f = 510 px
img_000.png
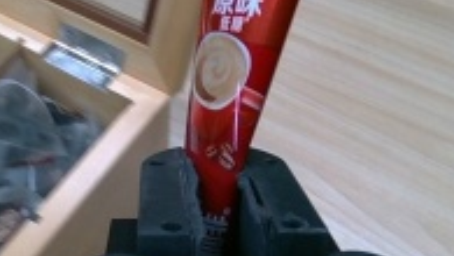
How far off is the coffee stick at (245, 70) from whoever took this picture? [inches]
3.4 inches
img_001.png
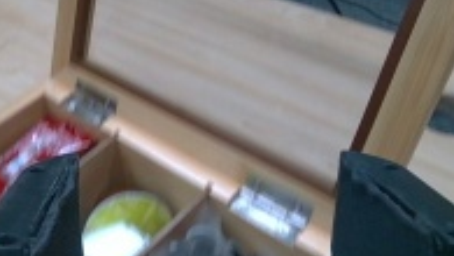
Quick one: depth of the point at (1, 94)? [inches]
17.4 inches
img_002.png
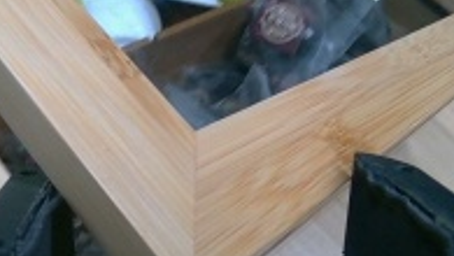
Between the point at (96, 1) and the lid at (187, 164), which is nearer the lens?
The lid at (187, 164)
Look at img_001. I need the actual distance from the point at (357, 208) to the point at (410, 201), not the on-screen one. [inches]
0.5 inches
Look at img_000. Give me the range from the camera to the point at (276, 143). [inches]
12.2 inches
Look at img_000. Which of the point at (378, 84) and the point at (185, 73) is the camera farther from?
The point at (378, 84)
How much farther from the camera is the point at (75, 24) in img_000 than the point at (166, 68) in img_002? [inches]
1.7 inches
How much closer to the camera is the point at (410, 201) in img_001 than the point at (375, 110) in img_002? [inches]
2.6 inches
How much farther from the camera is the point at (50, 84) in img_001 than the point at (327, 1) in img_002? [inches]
4.5 inches
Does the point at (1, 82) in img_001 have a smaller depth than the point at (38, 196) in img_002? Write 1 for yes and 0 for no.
0
